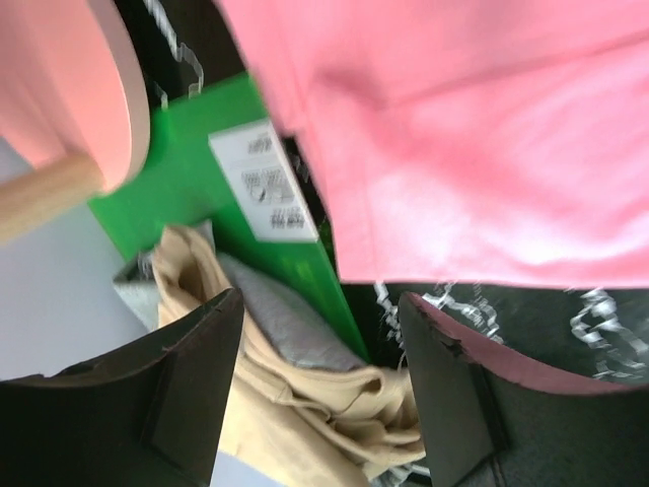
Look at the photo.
**In this picture, how far from the camera is the grey cloth at [274, 325]? Tell me briefly.**
Depth: 23.8 centimetres.

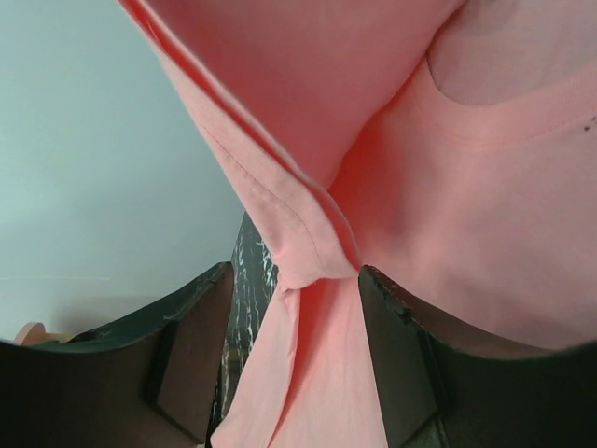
**In this picture, how far from the camera is the point at [14, 238]? Tell me briefly.**
Depth: 66.4 centimetres.

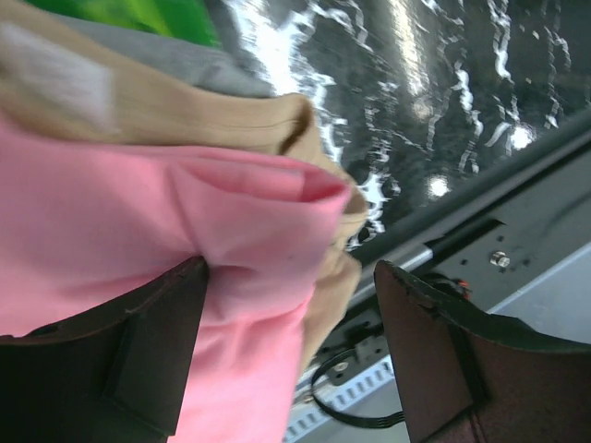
**In this picture, how far from the camera is the point at [260, 37]? Tell me briefly.**
Depth: 18.6 centimetres.

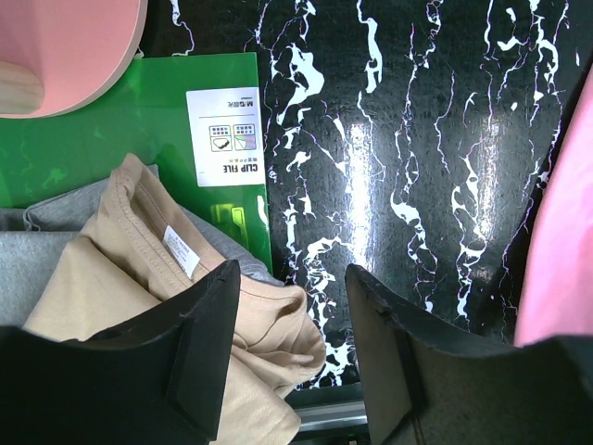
**In this picture, how far from the camera is the green sheet at [131, 121]? Tell me briefly.**
Depth: 26.5 centimetres.

